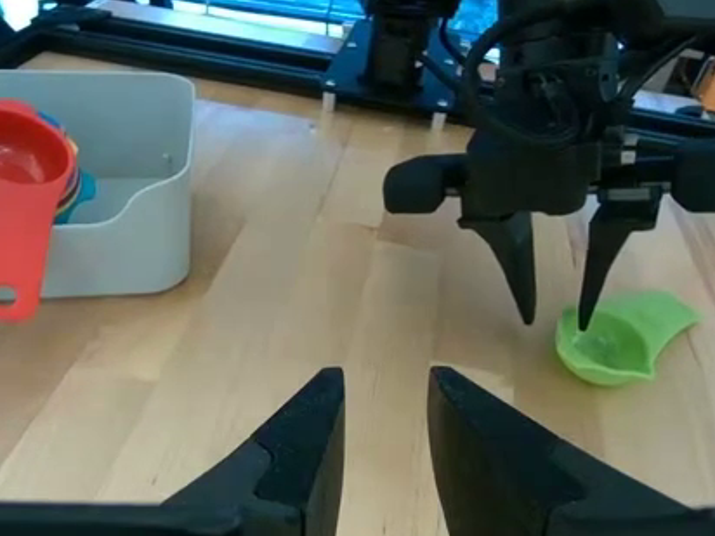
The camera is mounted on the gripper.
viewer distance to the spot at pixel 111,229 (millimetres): 298
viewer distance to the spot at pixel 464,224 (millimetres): 328
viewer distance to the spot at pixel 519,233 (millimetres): 326
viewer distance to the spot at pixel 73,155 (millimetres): 331
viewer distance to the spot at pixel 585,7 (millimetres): 240
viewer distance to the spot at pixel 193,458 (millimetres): 260
